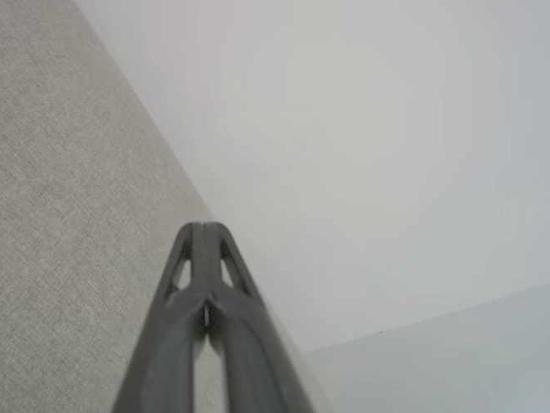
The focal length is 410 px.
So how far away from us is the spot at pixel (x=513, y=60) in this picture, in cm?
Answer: 54.7 cm
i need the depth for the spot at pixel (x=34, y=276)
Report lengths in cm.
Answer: 19.4 cm
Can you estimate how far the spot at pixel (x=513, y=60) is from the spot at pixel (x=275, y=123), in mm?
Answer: 314 mm
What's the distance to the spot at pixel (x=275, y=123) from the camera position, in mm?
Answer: 629 mm
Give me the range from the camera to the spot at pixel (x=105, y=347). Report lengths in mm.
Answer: 225 mm
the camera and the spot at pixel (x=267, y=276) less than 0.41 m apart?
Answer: Nope
